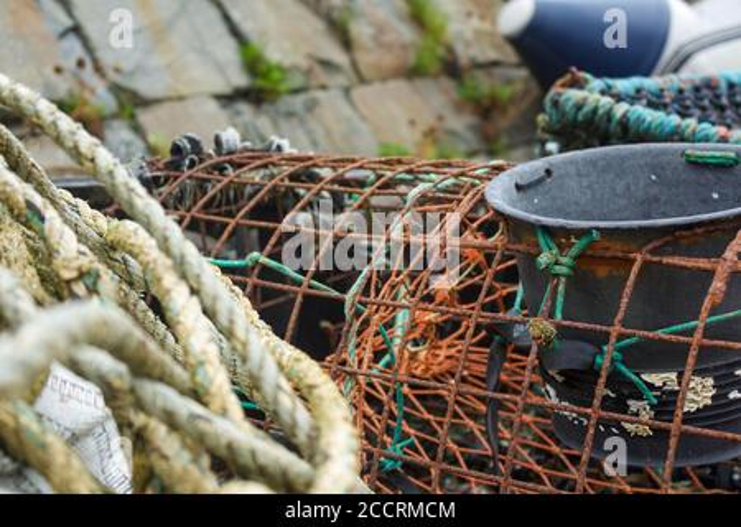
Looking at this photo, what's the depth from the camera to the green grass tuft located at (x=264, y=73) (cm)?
291.3 centimeters

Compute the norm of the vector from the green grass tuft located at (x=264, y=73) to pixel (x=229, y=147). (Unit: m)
1.110 meters

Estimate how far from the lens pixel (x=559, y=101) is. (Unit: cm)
197.2 centimeters

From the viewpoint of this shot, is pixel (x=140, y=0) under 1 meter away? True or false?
False

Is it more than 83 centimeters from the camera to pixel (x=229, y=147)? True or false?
True

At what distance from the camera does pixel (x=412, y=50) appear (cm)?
329.0 centimeters

